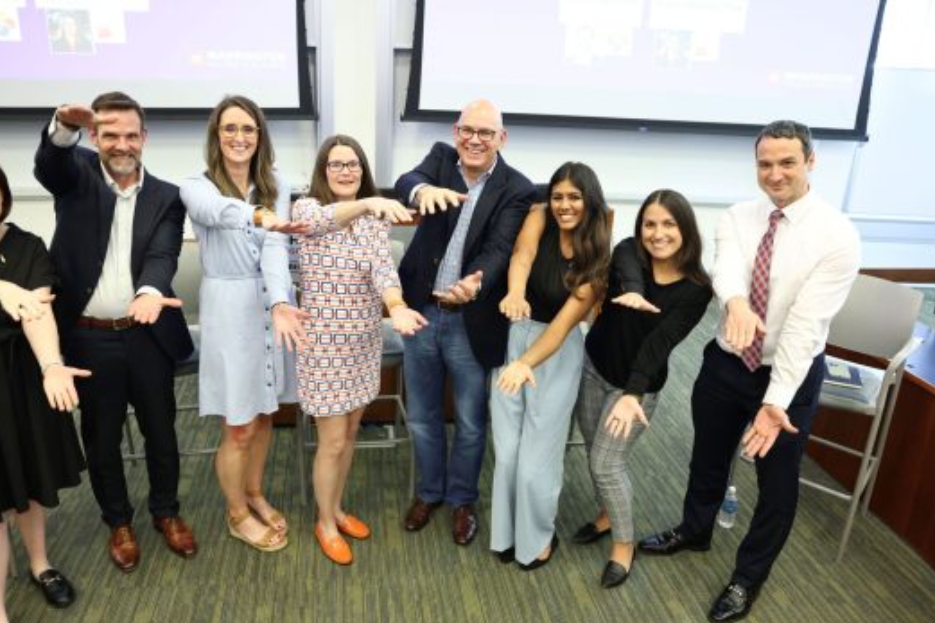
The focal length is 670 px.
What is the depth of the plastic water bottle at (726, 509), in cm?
287.1
